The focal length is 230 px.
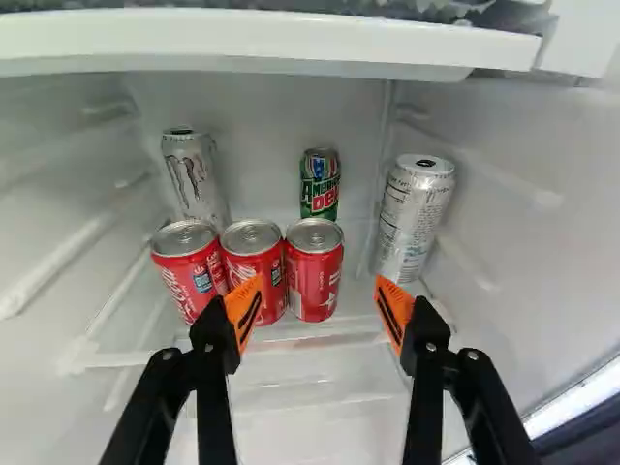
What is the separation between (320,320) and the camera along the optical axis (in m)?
0.26

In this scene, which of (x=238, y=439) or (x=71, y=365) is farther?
(x=238, y=439)

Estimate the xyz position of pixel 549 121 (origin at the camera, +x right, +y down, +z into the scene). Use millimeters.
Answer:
(153, -80, 149)

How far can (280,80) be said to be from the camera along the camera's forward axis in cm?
32.2

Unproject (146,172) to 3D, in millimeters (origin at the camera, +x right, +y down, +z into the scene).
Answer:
(-259, -103, 343)

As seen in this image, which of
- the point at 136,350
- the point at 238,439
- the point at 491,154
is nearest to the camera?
the point at 491,154

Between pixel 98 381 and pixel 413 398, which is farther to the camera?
pixel 98 381

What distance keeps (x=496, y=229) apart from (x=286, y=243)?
0.599 ft

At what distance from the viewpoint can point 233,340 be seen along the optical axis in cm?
12.9

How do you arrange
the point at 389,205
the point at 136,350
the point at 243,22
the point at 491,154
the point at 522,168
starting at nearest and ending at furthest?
the point at 243,22 < the point at 522,168 < the point at 491,154 < the point at 389,205 < the point at 136,350

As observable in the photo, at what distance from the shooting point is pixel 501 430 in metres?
0.08

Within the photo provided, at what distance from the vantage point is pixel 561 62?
0.375 feet

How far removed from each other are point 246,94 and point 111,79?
16.1 cm

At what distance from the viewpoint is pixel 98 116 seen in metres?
0.26

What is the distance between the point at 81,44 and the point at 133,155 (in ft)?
0.91

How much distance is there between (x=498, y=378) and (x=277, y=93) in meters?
0.38

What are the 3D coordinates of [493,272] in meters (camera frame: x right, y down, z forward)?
(0.153, 0.027, 0.203)

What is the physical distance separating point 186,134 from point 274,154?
13.2cm

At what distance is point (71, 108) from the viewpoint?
223mm

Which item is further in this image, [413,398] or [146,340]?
[146,340]

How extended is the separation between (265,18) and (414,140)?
26.8 centimetres

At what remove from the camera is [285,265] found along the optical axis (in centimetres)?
22.4

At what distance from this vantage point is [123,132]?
0.30m
